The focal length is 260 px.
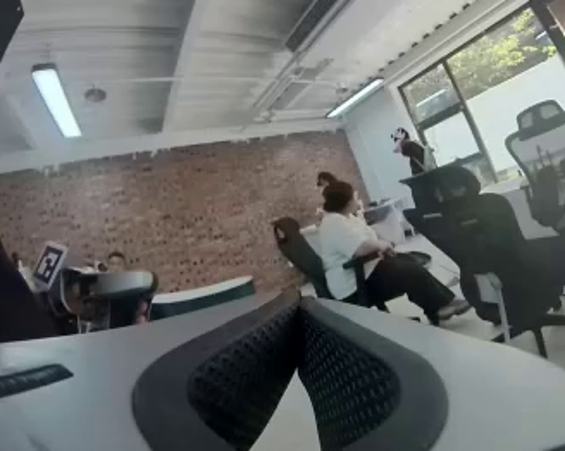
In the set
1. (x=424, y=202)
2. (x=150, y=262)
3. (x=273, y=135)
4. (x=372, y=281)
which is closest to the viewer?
(x=424, y=202)

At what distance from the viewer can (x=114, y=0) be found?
1673 mm

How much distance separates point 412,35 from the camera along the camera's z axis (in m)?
3.828

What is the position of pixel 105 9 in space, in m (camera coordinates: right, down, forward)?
(-1.823, -2.007, 1.732)

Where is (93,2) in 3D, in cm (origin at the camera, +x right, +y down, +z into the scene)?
(-187.9, -198.4, 159.3)

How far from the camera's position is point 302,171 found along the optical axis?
5.950m

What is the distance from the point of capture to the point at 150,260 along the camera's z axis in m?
4.226

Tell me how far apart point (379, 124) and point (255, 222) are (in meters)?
3.991

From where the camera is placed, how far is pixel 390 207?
227.29 inches

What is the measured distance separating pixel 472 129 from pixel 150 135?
21.339ft

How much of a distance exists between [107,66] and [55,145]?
1996mm

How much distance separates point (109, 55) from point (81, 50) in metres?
0.350

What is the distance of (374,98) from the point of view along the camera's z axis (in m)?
5.852

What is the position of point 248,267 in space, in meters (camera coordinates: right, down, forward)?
(-0.630, 0.802, 5.019)

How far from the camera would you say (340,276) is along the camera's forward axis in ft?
7.351

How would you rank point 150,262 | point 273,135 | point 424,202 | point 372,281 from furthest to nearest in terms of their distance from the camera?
point 273,135, point 150,262, point 372,281, point 424,202

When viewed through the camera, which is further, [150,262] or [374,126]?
[374,126]

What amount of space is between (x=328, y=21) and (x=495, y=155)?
4344 millimetres

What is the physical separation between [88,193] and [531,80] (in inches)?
321.98

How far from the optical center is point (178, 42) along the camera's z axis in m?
2.509

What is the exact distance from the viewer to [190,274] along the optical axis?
4.506 meters

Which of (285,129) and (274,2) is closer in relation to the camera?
(274,2)

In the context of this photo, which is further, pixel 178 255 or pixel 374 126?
pixel 374 126
